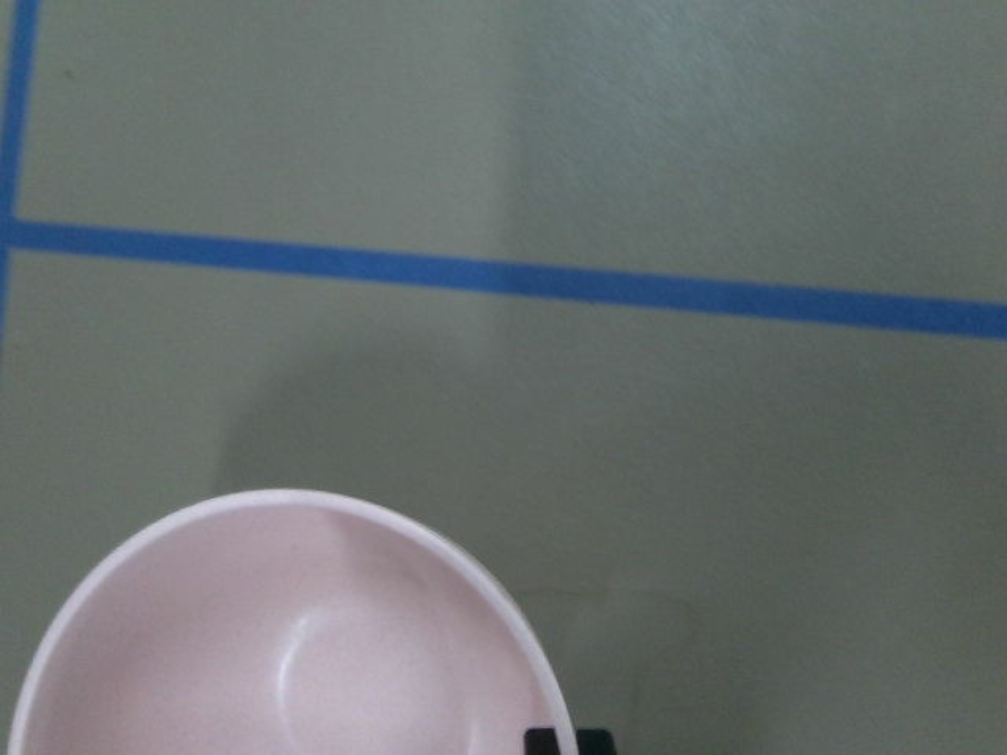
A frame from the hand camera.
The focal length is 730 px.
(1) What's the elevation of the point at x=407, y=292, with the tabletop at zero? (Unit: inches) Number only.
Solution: 0.0
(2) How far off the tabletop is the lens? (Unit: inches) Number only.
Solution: 8.8
